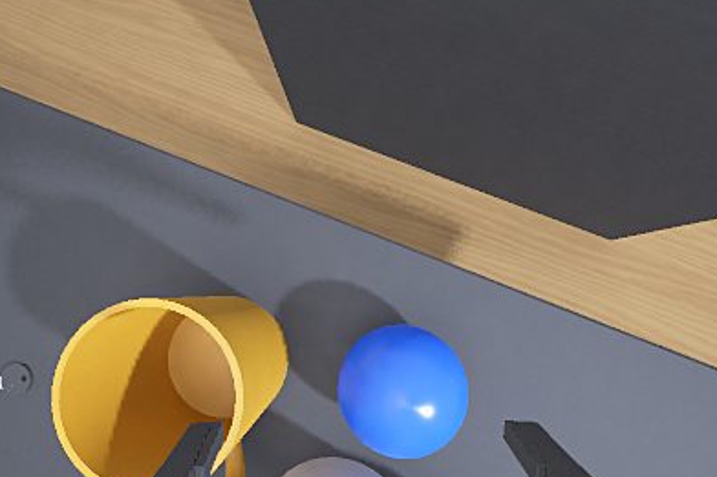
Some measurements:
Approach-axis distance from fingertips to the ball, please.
6.6 centimetres
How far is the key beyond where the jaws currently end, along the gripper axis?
14.1 centimetres
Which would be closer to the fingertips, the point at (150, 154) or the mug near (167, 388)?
The mug near (167, 388)
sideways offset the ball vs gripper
2.3 centimetres to the right
